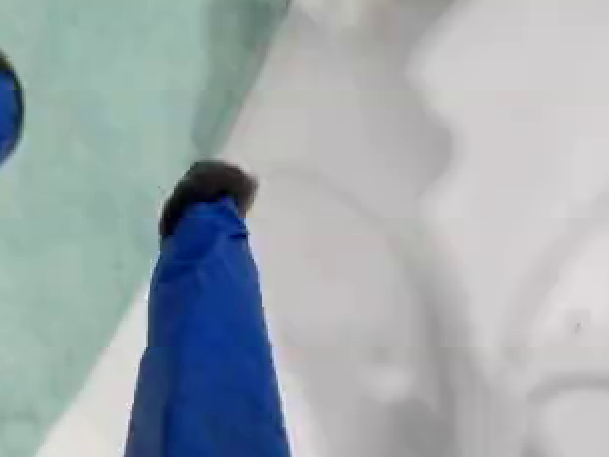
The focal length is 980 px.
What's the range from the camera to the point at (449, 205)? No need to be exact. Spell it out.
twenty-eight centimetres
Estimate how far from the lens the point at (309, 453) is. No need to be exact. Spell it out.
thirty-one centimetres
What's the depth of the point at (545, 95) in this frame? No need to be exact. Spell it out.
twenty-seven centimetres
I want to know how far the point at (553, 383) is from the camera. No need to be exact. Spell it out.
twenty-eight centimetres
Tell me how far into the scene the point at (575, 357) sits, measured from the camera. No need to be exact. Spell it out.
twenty-eight centimetres
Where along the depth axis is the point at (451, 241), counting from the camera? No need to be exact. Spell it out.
twenty-eight centimetres
